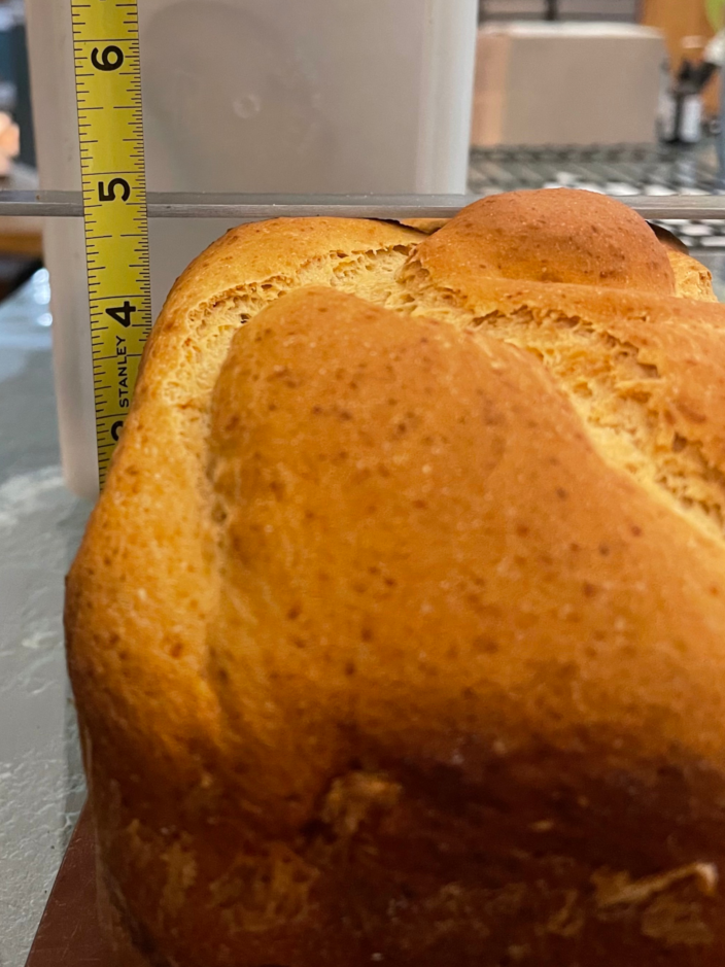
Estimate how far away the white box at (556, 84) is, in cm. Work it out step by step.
Endpoints: (474, 84), (660, 84)
True size ≈ 11.2 cm
Size in pixels = 660 - 474 = 186 px
Focal length ≈ 970 px
Depth = focal length · true size / size in pixels = 970 · 11.2 / 186 = 58.4 cm
